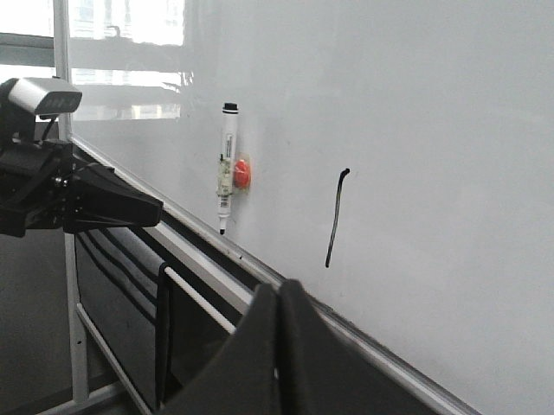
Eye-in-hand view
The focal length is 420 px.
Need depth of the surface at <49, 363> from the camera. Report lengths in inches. 42.8in
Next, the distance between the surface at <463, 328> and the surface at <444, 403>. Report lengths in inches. 2.3in
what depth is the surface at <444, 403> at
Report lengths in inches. 11.4in
